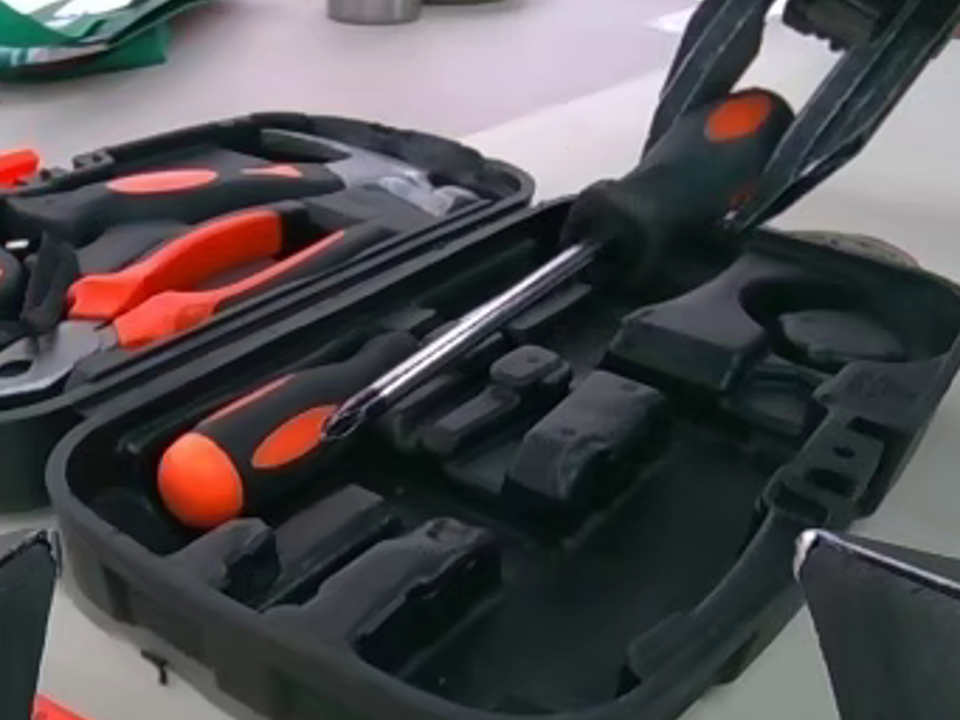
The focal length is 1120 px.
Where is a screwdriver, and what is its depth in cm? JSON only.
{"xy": [251, 451], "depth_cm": 25.4}
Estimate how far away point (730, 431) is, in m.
0.292
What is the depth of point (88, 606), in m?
0.244
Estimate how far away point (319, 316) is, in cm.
30.3
